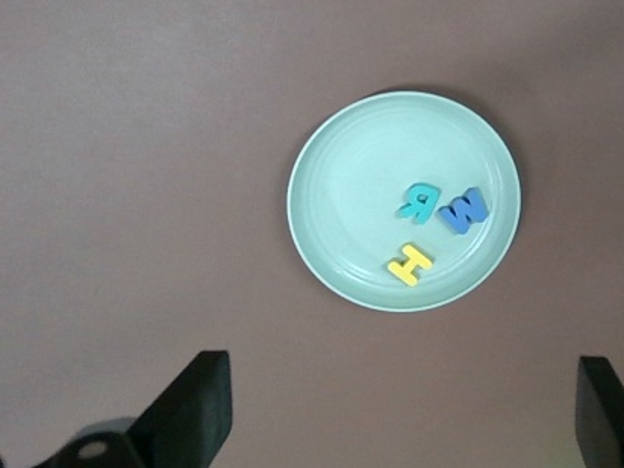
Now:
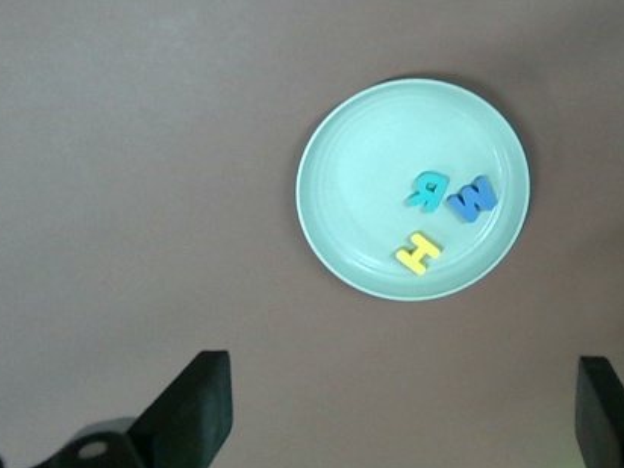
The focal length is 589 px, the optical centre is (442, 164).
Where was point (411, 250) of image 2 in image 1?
[402, 262]
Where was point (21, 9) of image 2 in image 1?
[16, 21]
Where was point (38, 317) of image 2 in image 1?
[30, 326]
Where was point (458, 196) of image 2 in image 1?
[449, 207]
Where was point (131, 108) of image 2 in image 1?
[123, 119]
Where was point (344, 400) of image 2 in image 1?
[335, 411]
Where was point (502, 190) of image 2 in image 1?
[493, 201]
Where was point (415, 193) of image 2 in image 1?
[407, 204]
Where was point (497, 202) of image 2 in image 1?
[488, 214]
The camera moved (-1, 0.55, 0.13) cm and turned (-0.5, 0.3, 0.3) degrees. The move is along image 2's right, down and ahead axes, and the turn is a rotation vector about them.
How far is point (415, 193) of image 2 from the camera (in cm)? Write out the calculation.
In image 1: (407, 204)
Lens distortion: small
Without the rotation = (407, 204) rotated by (0.5, -0.3, -0.3) degrees = (404, 199)
Disparity in x = 404 - 415 = -11 px
Pixels from centre = 404 - 442 = -38 px
Depth = (focal length × move right - pixels from centre × move ahead) / disparity = (589 × (-1) - (-38) × 0.13) / (-11) = (-589 - (-4.94)) / (-11) = -584.06 / (-11) = 53.1 cm
